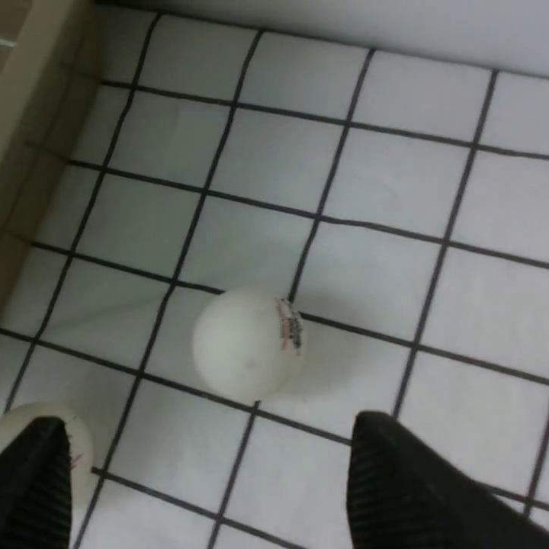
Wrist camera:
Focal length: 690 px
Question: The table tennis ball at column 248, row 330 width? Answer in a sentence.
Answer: Measured across, the table tennis ball at column 248, row 330 comes to 1.5 inches.

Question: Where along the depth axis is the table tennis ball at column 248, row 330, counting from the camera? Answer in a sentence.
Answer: Seen from the camera, the table tennis ball at column 248, row 330 lies at a depth of 8.9 inches.

